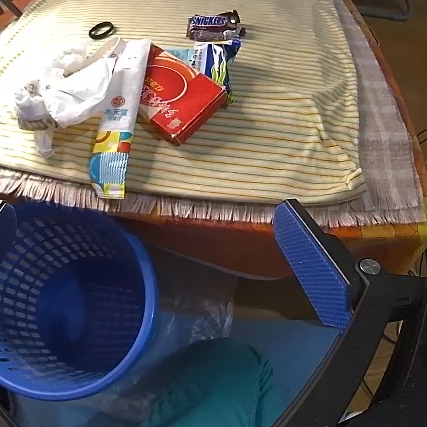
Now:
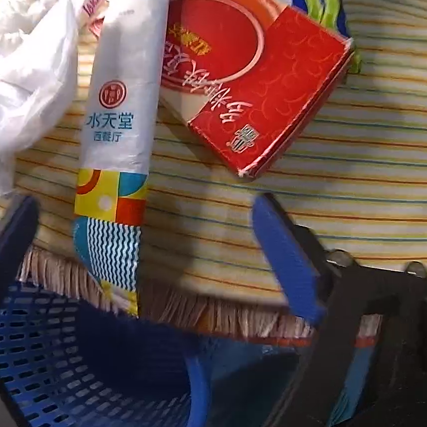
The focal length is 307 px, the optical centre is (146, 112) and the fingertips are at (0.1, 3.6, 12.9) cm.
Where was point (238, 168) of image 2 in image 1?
[171, 134]
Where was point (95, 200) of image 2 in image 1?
[107, 144]
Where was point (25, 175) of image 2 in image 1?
[55, 145]
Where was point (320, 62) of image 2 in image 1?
[209, 95]
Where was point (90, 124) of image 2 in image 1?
[106, 113]
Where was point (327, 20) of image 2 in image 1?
[219, 80]
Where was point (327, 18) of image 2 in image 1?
[219, 80]
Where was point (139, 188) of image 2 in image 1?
[128, 138]
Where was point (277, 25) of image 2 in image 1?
[193, 80]
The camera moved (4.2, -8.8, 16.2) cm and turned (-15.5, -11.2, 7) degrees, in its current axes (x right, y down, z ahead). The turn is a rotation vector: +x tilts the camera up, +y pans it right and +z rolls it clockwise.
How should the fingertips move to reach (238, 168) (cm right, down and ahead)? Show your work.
In image 1: (171, 134)
Lens distortion: small
Without the rotation = (171, 134) rotated by (15.5, 11.2, -7) degrees = (232, 42)
Parallax in y = 42 - 168 = -126 px
Pixels from centre = 42 - 112 = -70 px
Depth = (focal length × move down - pixels from centre × move ahead) / parallax = (307 × (-8.8) - (-70) × 16.2) / (-126) = (-2701.6 - (-1134)) / (-126) = -1567.6 / (-126) = 12.4 cm
Right of the camera ≈ 3.9 cm
Down from the camera ≈ 2.4 cm
Offset = (right, down, depth) - fingertips = (3.9, 2.4, 12.4) - (0.1, 3.6, 12.9) = (3.8, -1.2, -0.5) cm
Is that point where the fingertips would close? maybe
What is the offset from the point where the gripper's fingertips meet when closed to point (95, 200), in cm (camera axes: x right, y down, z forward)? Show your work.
In image 1: (107, 144)
Lens distortion: small
Without the rotation = (107, 144) rotated by (15.5, 11.2, -7) degrees = (166, 61)
Parallax in y = 61 - 200 = -139 px
Pixels from centre = 61 - 112 = -51 px
Depth = (focal length × move down - pixels from centre × move ahead) / parallax = (307 × (-8.8) - (-51) × 16.2) / (-139) = (-2701.6 - (-826.2)) / (-139) = -1875.4 / (-139) = 13.5 cm
Right of the camera = (x - centre x) × depth / focal length = (95 - 146) × 13.5 / 307 = -2.2 cm
Down from the camera = (y - centre y) × depth / focal length = (200 - 112) × 13.5 / 307 = 3.9 cm
Offset = (right, down, depth) - fingertips = (-2.2, 3.9, 13.5) - (0.1, 3.6, 12.9) = (-2.3, 0.3, 0.6) cm
Is that point where the fingertips would close? maybe
